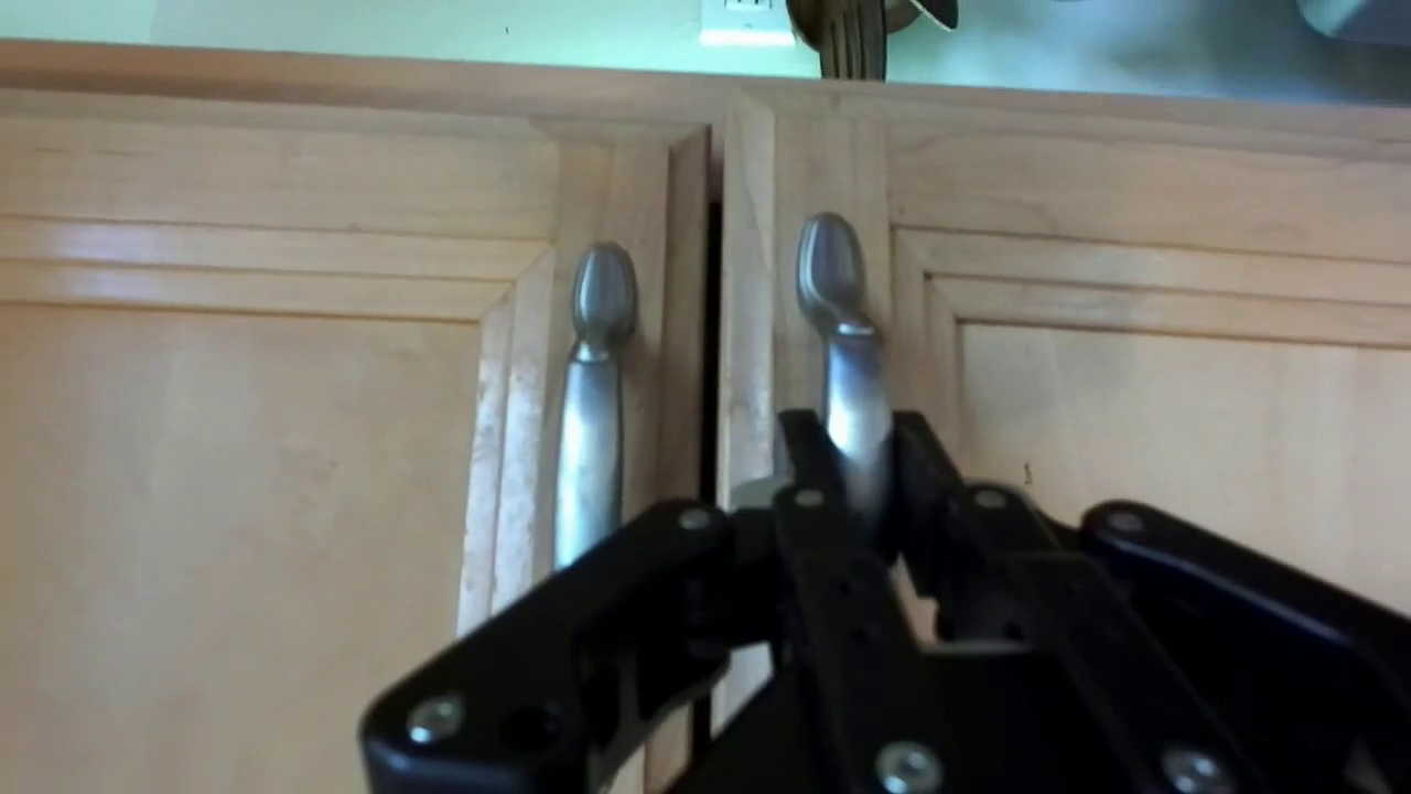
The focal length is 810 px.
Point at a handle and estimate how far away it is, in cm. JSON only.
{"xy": [604, 282], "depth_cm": 19.8}
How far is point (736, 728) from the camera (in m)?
0.084
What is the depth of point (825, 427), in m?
0.159
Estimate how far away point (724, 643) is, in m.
0.123
